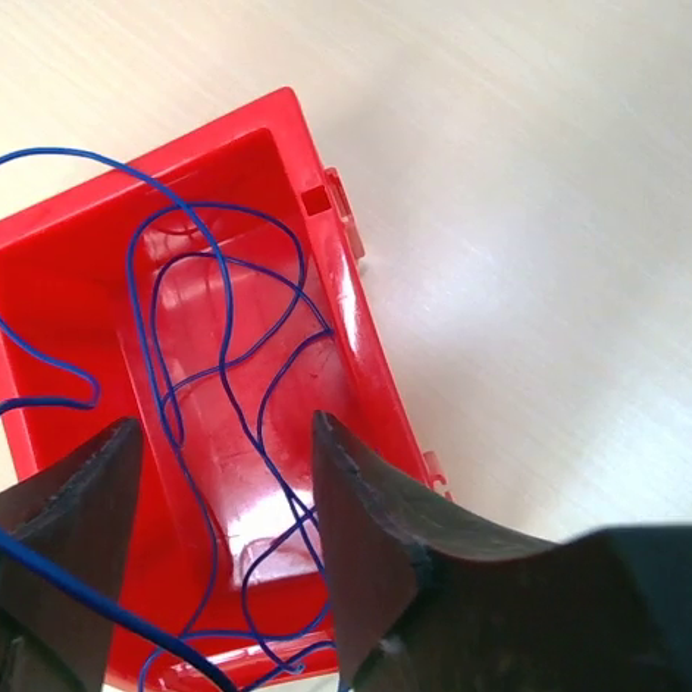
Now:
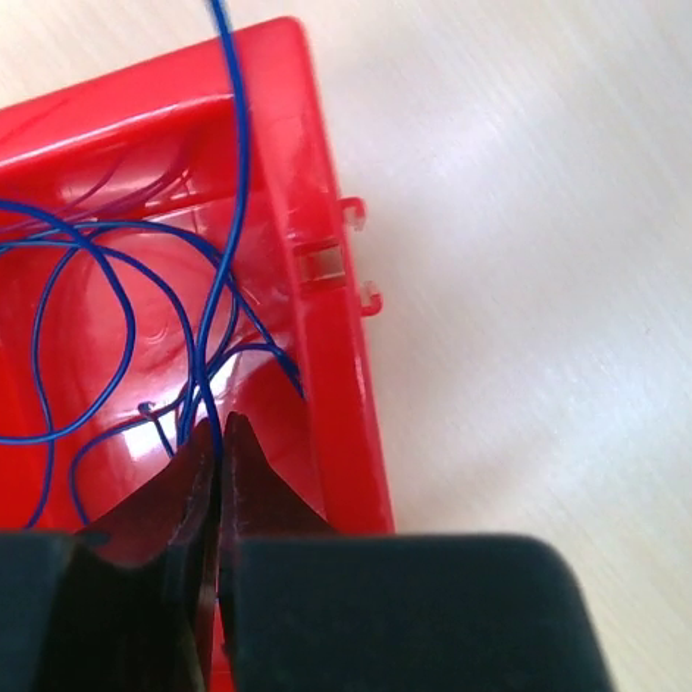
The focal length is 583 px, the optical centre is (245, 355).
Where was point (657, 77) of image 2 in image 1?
[470, 76]
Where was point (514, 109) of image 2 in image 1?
[393, 115]
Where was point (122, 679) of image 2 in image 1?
on the gripper
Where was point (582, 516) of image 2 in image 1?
[524, 361]
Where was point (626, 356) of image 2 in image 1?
[513, 242]
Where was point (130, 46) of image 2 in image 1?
[150, 141]
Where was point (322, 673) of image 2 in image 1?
on the gripper
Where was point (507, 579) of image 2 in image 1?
on the gripper
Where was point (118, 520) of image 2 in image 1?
on the gripper
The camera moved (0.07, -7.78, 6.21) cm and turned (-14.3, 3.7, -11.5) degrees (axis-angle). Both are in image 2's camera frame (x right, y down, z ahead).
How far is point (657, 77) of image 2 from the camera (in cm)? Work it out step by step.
Same point in image 1: (470, 76)
Lens distortion: small
With the camera's turn undone = (470, 76) rotated by (14.3, -3.7, 11.5) degrees = (532, -61)
Disparity in y = -61 − 77 = -138 px
Pixels from centre = -61 − 355 = -416 px
Depth = (focal length × move down − pixels from centre × move ahead) ÷ disparity = (583 × (-7.78) − (-416) × 6.21) ÷ (-138) = (-4535.74 − (-2583.36)) ÷ (-138) = -1952.38 ÷ (-138) = 14.1 cm
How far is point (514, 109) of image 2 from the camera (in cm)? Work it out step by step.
Same point in image 1: (393, 115)
Lens distortion: small
With the camera's turn undone = (393, 115) rotated by (14.3, -3.7, 11.5) degrees = (437, -34)
Disparity in y = -34 − 109 = -143 px
Pixels from centre = -34 − 355 = -389 px
Depth = (focal length × move down − pixels from centre × move ahead) ÷ disparity = (583 × (-7.78) − (-389) × 6.21) ÷ (-143) = (-4535.74 − (-2415.69)) ÷ (-143) = -2120.05 ÷ (-143) = 14.8 cm
